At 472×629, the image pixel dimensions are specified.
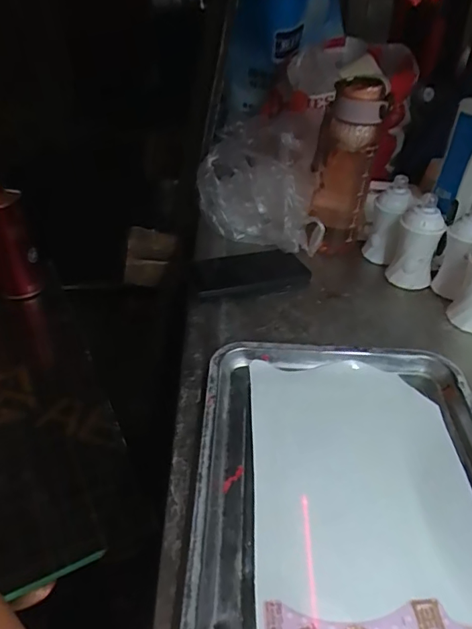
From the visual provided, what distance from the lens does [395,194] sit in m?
0.66

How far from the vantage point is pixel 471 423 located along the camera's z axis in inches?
18.09

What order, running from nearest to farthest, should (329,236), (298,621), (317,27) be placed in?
(298,621), (329,236), (317,27)

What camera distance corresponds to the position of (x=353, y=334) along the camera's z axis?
22.43 inches

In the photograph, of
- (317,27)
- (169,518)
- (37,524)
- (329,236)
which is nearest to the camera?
(169,518)

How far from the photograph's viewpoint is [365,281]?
0.67m

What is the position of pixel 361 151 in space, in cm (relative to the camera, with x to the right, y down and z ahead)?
(16.1, -20.9, 62.7)

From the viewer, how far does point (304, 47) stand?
3.010ft

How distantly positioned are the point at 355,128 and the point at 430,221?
150 millimetres

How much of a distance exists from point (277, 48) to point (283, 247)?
0.45 m

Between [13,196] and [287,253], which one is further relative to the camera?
[13,196]

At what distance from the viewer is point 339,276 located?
2.198 ft

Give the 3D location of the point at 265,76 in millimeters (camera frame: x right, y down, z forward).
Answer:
(57, -464, 955)

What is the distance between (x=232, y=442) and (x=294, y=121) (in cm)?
56.3

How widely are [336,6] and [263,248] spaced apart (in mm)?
588

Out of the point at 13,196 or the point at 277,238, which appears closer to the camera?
the point at 277,238

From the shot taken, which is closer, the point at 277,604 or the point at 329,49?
the point at 277,604

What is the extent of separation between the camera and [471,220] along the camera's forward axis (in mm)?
594

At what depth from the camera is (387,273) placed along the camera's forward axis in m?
0.67

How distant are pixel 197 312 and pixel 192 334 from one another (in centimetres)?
3.9

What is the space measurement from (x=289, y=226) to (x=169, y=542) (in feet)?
1.45

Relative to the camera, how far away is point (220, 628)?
1.064 feet

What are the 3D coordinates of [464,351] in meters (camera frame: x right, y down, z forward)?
(0.262, 0.043, 0.562)
